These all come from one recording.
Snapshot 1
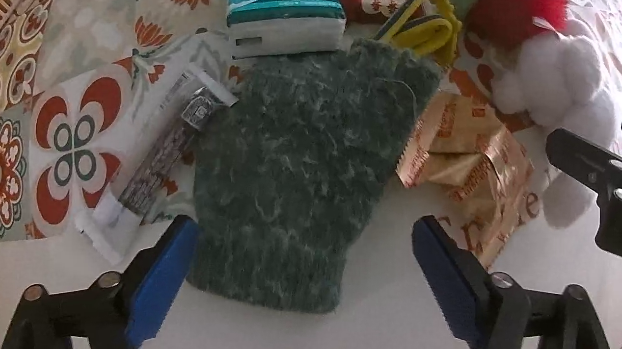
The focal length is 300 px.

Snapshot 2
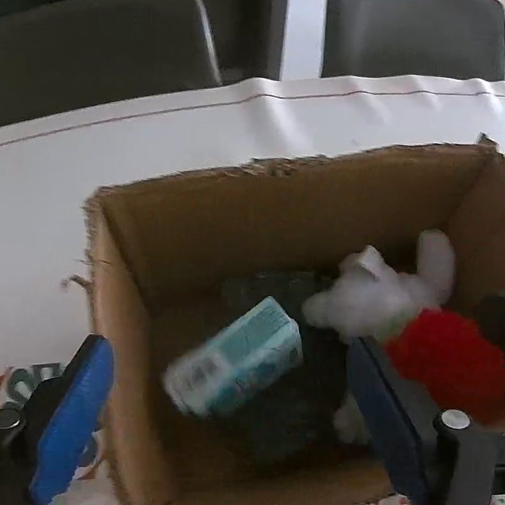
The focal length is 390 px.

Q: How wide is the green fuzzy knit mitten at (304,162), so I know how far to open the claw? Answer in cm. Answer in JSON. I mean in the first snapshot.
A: {"result_cm": 8.3}
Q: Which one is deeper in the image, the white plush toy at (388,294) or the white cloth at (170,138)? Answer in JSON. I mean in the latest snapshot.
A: {"result": "white cloth"}
